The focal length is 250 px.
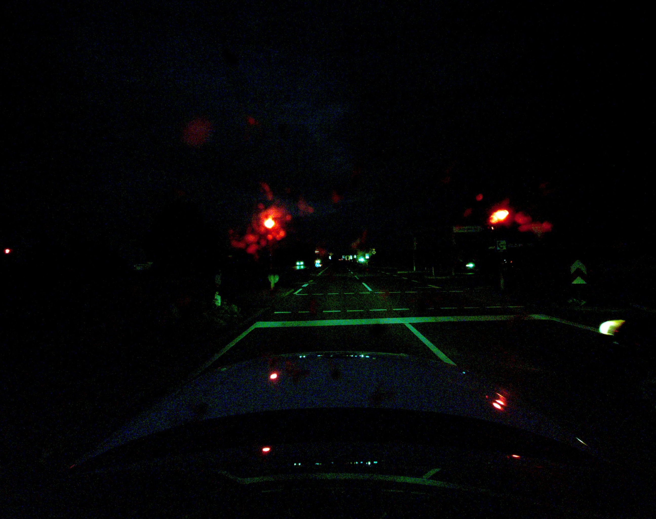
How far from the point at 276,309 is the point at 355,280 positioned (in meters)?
10.0

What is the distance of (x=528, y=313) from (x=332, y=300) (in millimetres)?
5818

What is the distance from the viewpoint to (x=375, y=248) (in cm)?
4690

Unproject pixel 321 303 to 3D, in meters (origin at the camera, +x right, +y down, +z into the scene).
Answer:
(-0.39, 1.56, 8.57)

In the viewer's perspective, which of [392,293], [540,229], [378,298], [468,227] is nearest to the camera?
[378,298]

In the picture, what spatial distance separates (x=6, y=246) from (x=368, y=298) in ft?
61.3

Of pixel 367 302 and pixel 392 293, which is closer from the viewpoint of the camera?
pixel 367 302

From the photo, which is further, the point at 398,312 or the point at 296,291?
the point at 296,291

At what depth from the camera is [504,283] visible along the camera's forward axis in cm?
1372

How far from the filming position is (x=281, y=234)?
39.5 ft

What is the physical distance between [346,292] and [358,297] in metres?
1.51

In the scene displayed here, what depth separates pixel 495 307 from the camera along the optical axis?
743 centimetres

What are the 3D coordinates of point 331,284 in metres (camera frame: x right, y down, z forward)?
(-0.09, 1.61, 14.85)

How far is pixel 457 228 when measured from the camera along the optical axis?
1868 centimetres

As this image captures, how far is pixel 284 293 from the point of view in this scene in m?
10.9

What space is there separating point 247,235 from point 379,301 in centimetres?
3194

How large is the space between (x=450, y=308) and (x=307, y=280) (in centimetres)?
1211

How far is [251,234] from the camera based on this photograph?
36829 mm

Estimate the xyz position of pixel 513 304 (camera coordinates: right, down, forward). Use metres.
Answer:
(5.78, 1.46, 7.83)

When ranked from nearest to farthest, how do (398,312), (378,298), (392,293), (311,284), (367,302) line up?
(398,312) → (367,302) → (378,298) → (392,293) → (311,284)

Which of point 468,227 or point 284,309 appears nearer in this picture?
point 284,309

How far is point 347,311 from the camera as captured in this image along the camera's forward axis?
7.18m

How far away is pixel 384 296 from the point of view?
10015mm
